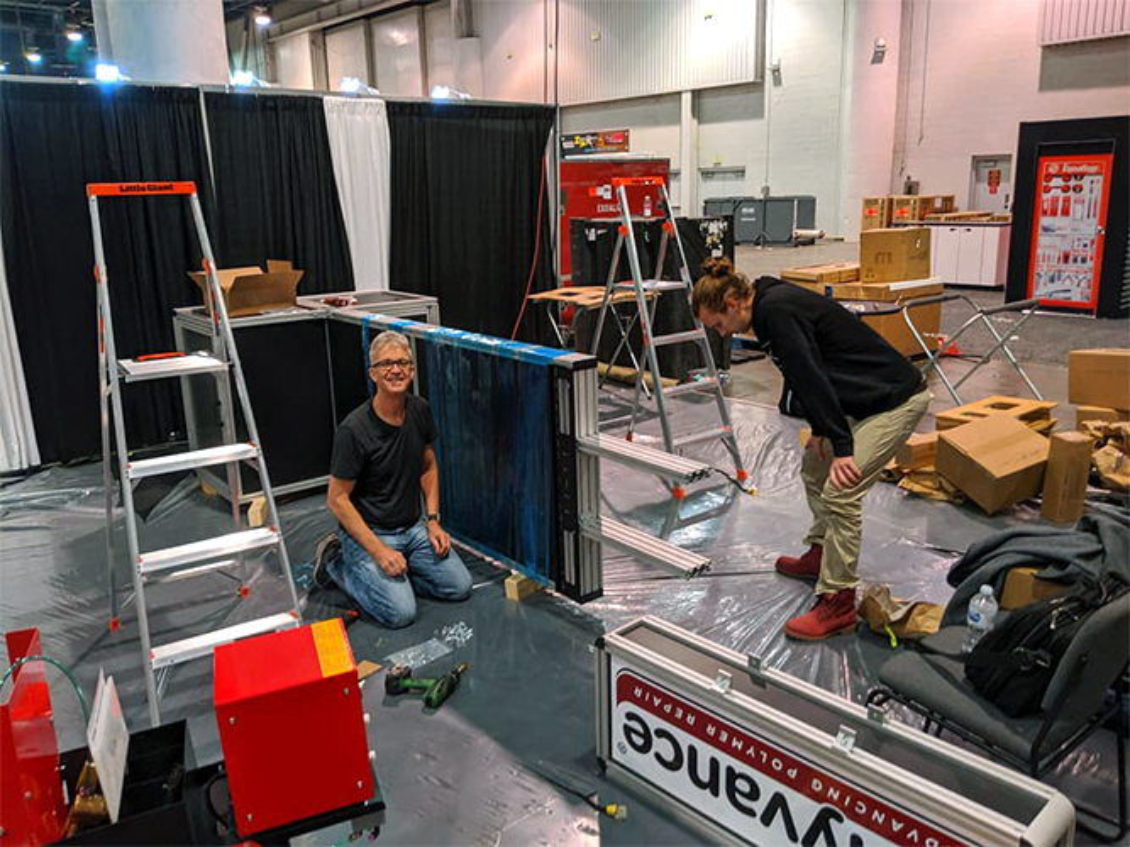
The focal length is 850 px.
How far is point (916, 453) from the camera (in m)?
4.79
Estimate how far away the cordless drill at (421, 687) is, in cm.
289.3
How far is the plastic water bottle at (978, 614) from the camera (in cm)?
247.7
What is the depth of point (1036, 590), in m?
2.43
